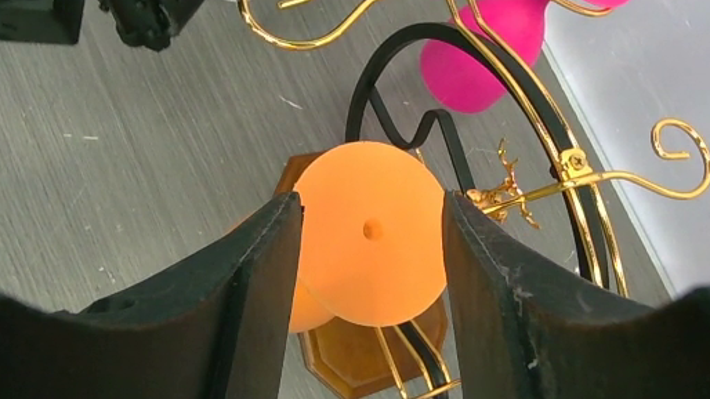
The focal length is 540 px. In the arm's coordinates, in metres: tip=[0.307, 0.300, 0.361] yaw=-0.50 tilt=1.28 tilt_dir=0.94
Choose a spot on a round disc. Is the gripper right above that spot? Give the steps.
Round disc: at (372, 254)
Spot straight below the gripper: (208, 302)
Offset right in the picture ≈ 0.027 m
Offset up in the picture ≈ -0.002 m
Picture right, in the arm's axes = (cos(yaw), sin(yaw)) = (cos(-0.50), sin(-0.50)) = (0.878, -0.479)
Picture up, in the arm's axes = (-sin(yaw), cos(yaw)) = (0.479, 0.878)
Move = offset right × picture right + offset up × picture up = 0.027 × (0.878, -0.479) + (-0.002) × (0.479, 0.878) = (0.023, -0.015) m
New position = tip + move = (0.307, 0.300) + (0.023, -0.015) = (0.330, 0.285) m
Length of the move = √(0.023² + (-0.015)²) = 0.027 m
Lined up (within 0.02 m)? 0.027 ≥ 0.02, so no
